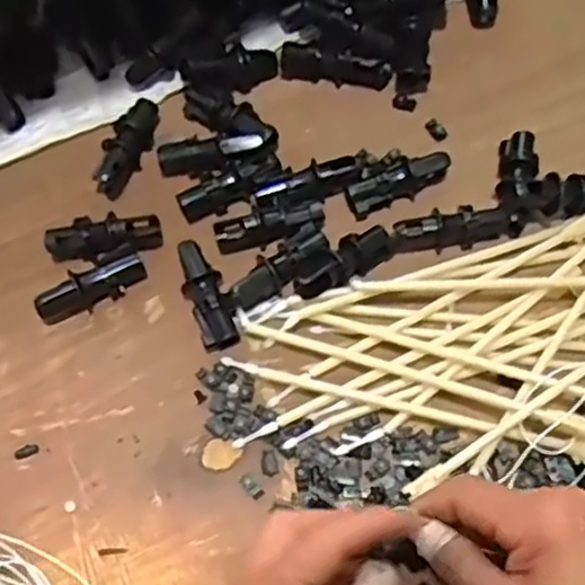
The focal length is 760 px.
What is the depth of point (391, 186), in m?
0.46
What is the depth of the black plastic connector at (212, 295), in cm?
45.2
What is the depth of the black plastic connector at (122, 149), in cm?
47.8
